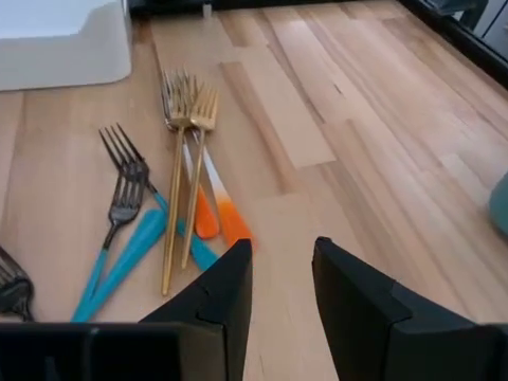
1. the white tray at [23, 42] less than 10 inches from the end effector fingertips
No
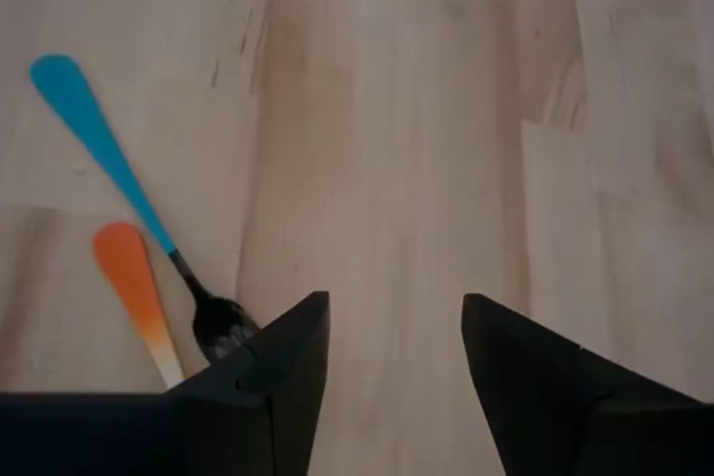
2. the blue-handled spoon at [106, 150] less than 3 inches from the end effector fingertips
No
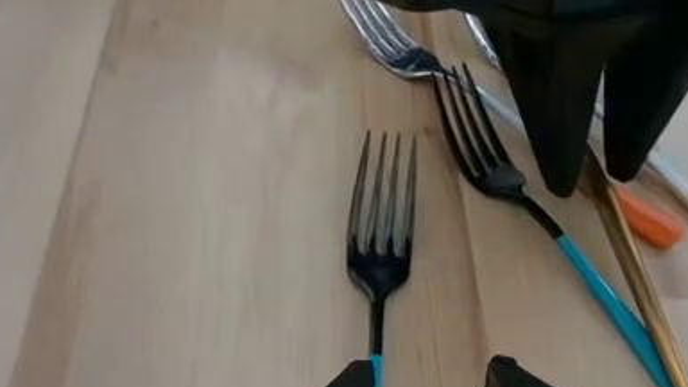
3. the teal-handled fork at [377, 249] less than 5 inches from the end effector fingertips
Yes
